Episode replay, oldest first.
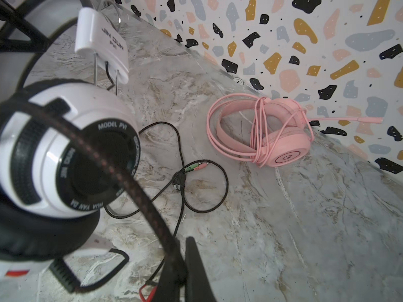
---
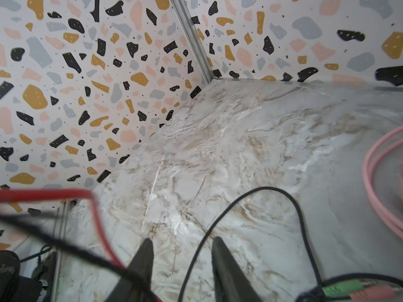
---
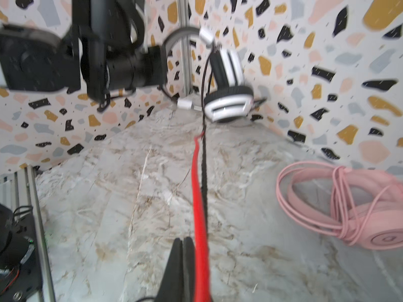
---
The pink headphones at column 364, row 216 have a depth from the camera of 34.7cm.
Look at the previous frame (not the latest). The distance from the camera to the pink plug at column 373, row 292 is 18.3cm.
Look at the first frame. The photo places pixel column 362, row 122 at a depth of 47.0cm.
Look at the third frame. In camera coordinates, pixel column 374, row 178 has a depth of 38.2cm.
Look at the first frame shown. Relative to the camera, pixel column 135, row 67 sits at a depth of 48.3cm.
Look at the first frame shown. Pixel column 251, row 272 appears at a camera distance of 33.5cm.
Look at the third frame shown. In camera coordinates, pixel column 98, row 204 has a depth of 43.8cm.
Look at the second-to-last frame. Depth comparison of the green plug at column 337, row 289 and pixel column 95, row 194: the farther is pixel column 95, row 194.
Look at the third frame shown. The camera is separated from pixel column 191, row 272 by 6.8cm.
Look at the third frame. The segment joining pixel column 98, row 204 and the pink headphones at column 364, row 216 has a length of 58.5cm.
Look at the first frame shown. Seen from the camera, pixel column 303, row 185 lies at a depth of 43.5cm.
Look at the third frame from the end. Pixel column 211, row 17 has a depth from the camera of 48.2cm.
